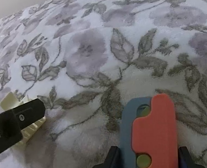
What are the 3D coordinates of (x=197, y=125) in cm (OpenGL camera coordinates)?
(7.3, -3.2, -11.4)

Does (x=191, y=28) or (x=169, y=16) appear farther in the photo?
(x=169, y=16)

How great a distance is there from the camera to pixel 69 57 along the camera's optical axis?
21.1cm

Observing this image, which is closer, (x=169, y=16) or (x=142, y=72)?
(x=142, y=72)

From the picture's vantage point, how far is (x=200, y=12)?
18.8 cm

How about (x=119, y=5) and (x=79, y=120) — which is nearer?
(x=79, y=120)

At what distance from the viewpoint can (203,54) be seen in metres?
0.147

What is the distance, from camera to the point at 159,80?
148mm

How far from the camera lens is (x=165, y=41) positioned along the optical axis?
17.0 cm

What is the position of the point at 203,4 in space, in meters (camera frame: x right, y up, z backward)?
(0.137, 0.126, -0.197)

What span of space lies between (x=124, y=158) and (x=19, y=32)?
1.179 feet

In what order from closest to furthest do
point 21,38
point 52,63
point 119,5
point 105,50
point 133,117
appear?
1. point 133,117
2. point 105,50
3. point 52,63
4. point 119,5
5. point 21,38

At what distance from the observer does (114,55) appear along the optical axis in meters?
0.184

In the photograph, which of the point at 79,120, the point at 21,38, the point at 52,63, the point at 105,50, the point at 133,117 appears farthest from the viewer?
the point at 21,38

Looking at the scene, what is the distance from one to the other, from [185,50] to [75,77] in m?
0.122

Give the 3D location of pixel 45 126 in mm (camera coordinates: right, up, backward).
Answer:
(-63, -42, -166)

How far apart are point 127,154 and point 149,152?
0.015 metres

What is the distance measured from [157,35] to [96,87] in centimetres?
8.9

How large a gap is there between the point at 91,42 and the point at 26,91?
0.106 meters

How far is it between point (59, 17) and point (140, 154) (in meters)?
0.284

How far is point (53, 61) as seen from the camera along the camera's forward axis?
8.64 inches

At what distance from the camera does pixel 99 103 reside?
15.7 centimetres

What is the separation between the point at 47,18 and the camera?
31.9cm
